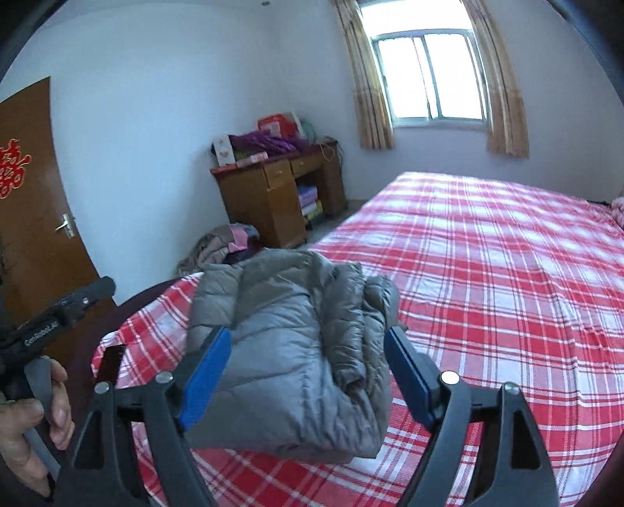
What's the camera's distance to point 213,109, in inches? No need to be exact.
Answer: About 62 inches.
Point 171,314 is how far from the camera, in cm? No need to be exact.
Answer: 50 centimetres, roughly.
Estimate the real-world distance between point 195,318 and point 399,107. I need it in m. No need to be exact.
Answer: Roughly 2.40 metres.
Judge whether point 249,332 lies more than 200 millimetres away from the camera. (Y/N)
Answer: Y
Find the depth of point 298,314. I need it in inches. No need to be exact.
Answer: The depth is 12 inches.
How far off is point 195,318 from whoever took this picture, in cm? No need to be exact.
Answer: Depth: 33 centimetres.
